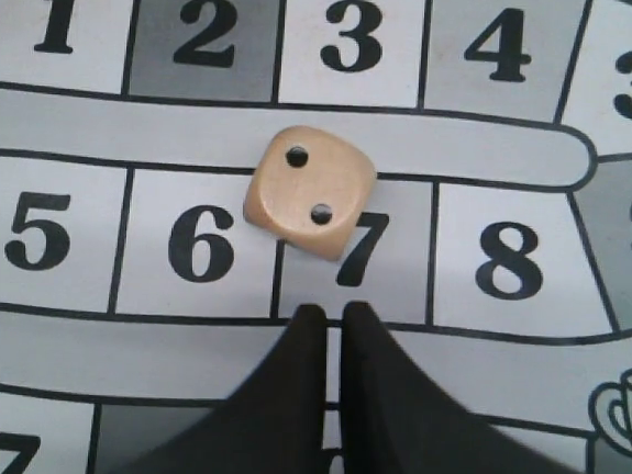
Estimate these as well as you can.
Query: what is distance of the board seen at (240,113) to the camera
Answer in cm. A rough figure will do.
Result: Approx. 17 centimeters
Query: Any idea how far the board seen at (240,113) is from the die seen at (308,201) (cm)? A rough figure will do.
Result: Approx. 5 centimeters
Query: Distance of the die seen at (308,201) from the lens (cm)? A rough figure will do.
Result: Approx. 13 centimeters
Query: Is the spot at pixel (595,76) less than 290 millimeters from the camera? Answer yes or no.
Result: Yes
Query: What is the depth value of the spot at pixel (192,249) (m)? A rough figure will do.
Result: Approx. 0.16 meters
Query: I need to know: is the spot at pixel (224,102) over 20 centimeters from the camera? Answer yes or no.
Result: No
